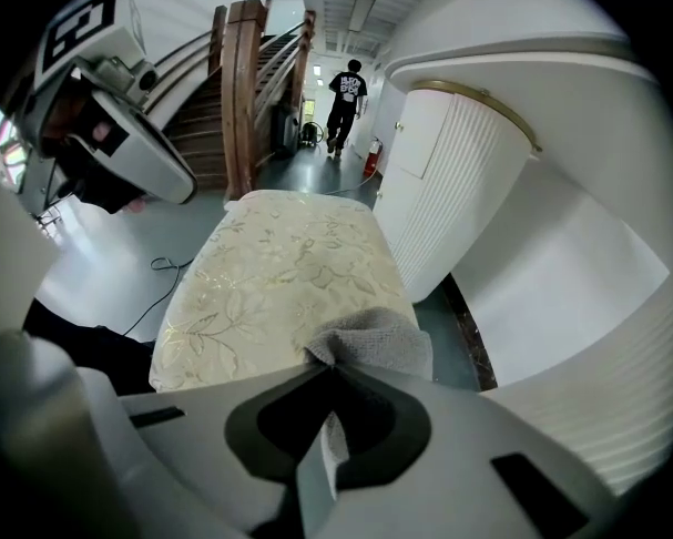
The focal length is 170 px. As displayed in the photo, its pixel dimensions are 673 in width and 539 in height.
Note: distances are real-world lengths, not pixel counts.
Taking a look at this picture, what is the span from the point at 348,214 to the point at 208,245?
7.88 inches

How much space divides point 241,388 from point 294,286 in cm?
9.6

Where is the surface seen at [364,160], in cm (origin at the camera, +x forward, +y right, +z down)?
(271.1, 50.4, -196.5)

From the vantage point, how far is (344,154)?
109.09 inches

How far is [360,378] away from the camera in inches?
3.14

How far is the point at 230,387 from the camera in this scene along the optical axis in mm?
58

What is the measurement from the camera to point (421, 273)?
54.2 cm

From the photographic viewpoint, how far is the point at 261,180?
1.380m

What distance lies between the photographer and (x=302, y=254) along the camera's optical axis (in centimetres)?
17.5

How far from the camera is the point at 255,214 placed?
0.705 ft

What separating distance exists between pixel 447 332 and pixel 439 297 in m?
0.187

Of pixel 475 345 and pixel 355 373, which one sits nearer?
pixel 355 373

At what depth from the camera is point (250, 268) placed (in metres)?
0.151

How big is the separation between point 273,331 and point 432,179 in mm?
463

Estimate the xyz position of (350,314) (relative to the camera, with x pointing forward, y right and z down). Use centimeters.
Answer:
(13.7, 1.2, 3.8)

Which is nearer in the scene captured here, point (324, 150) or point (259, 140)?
point (259, 140)

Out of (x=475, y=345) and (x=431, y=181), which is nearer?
(x=431, y=181)

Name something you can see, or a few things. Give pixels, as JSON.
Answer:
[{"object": "grey cloth", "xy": [376, 337]}]
